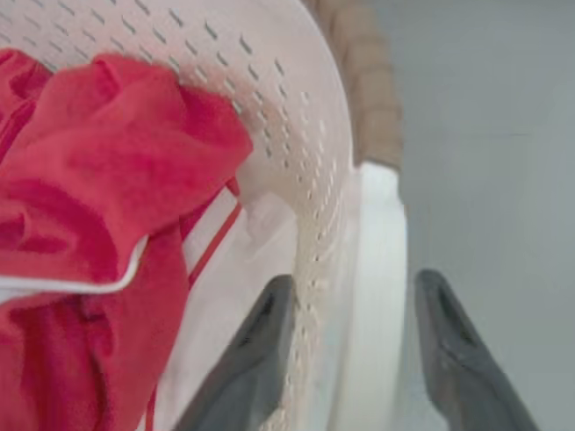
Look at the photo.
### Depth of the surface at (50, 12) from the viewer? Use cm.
~18 centimetres.

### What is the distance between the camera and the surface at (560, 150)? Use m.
~0.21 metres.

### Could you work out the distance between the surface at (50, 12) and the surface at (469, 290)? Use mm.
~215 millimetres.

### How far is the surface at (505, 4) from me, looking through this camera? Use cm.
~23 centimetres.

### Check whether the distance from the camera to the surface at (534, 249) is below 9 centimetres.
No.

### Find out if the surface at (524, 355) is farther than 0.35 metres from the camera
No.

